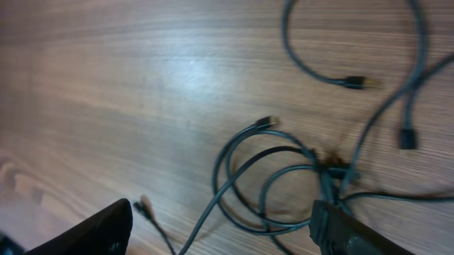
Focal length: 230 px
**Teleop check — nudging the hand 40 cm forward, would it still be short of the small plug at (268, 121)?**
no

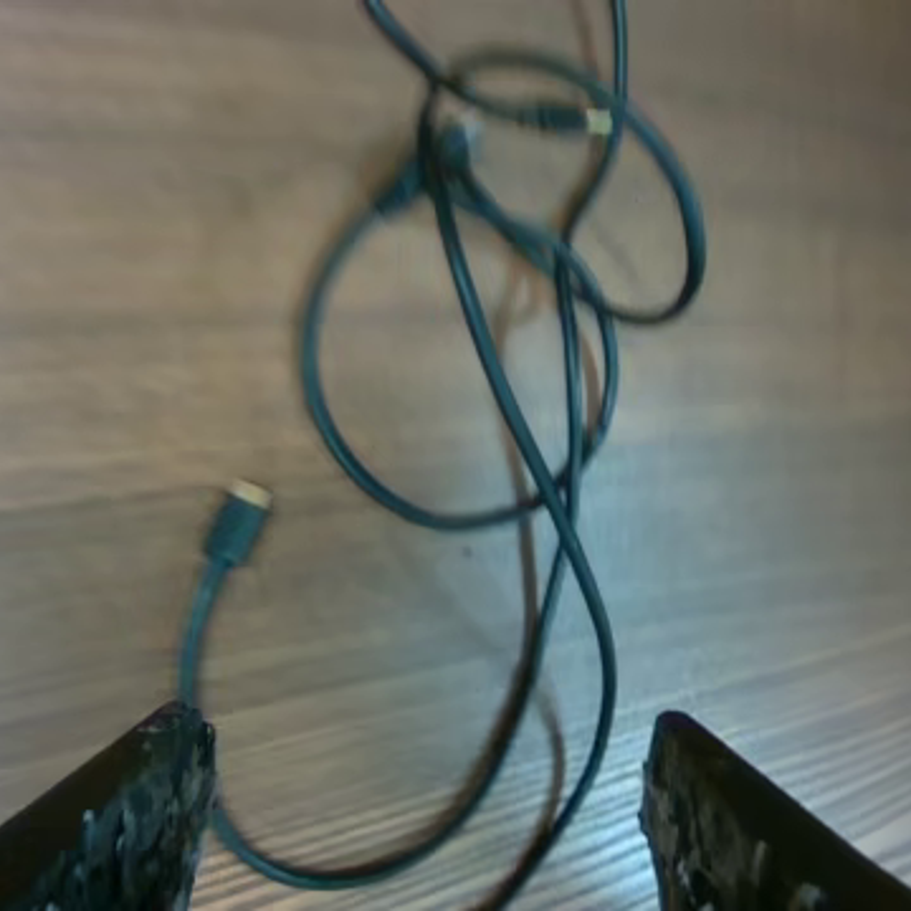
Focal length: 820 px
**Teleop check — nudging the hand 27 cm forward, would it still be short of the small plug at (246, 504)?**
no

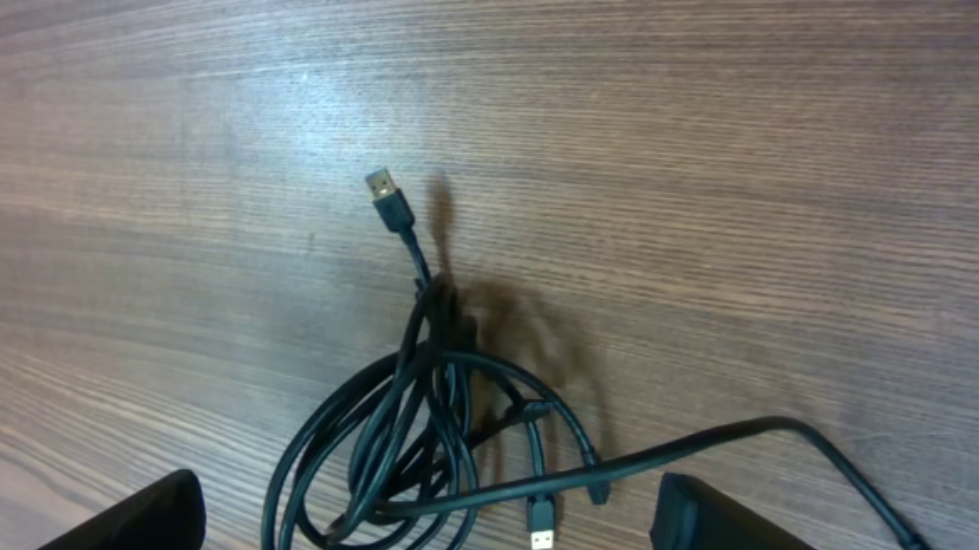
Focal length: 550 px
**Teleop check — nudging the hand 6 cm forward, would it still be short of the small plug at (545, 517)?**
yes

